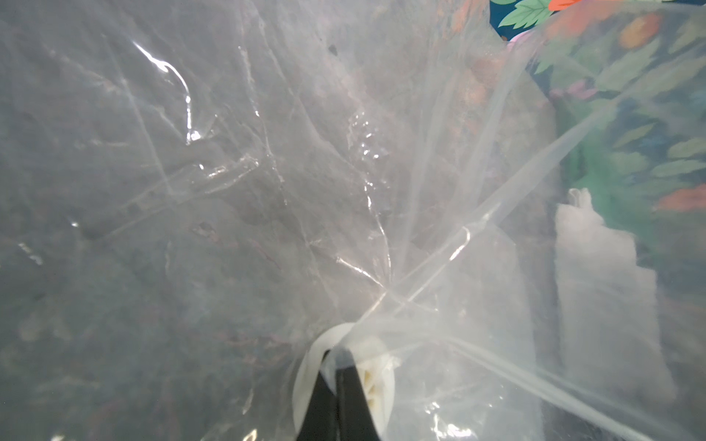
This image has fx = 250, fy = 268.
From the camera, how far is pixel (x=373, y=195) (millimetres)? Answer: 152
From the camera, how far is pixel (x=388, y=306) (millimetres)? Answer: 144
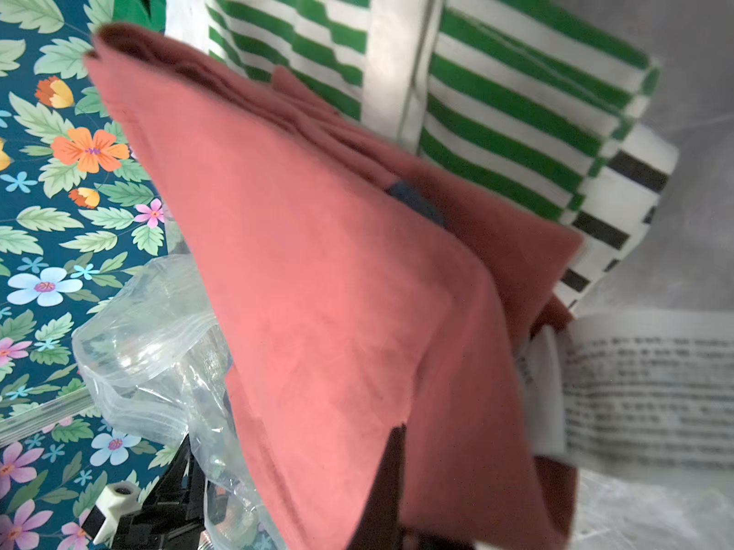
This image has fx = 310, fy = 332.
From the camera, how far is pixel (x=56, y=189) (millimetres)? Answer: 516
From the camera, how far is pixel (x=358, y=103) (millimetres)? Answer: 92
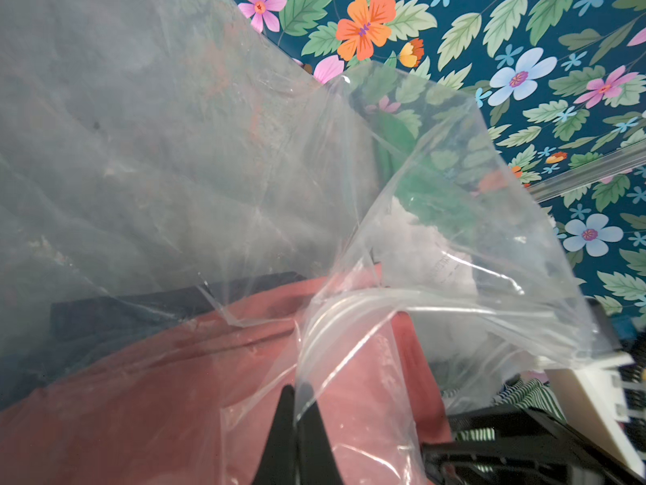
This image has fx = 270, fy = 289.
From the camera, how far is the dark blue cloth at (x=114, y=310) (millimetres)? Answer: 144
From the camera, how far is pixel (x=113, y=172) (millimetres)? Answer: 164
